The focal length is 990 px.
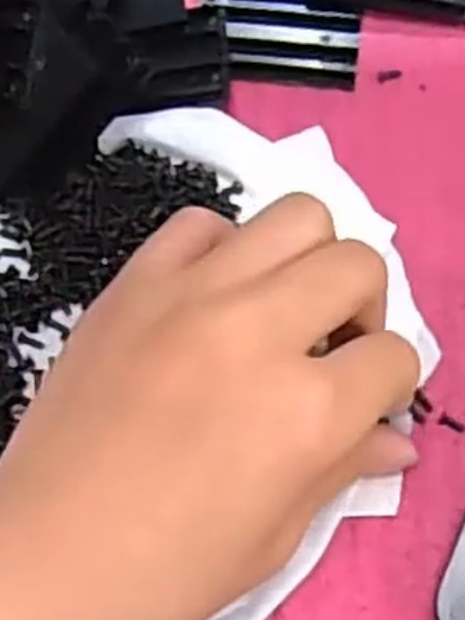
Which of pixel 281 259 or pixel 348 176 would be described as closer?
pixel 281 259

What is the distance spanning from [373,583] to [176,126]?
0.497ft

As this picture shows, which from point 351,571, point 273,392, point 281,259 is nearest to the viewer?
point 273,392

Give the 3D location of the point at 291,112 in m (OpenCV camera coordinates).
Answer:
(0.019, -0.063, 0.321)

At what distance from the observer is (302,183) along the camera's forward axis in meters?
0.310

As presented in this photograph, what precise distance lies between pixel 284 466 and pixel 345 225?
0.112 m

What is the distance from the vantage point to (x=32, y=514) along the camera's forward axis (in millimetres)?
219

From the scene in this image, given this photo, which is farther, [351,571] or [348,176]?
[348,176]

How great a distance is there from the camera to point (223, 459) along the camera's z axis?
210mm

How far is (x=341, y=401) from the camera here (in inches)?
8.59

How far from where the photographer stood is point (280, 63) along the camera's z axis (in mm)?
326

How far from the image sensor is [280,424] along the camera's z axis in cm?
20.9

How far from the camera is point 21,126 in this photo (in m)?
0.306

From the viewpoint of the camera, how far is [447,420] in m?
0.283

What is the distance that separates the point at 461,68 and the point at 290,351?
153 millimetres

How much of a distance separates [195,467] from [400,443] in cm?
8.0

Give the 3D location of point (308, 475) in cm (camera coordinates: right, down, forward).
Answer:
(1.7, 3.6, 21.4)

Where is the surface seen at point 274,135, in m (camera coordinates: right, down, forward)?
(0.014, -0.055, 0.317)

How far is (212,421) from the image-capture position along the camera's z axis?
0.696 feet

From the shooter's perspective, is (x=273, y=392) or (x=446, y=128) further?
(x=446, y=128)

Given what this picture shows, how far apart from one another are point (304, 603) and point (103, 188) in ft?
0.447

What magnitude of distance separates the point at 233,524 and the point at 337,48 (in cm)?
18.1

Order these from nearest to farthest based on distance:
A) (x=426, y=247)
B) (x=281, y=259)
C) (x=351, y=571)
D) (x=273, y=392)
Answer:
(x=273, y=392) → (x=281, y=259) → (x=351, y=571) → (x=426, y=247)
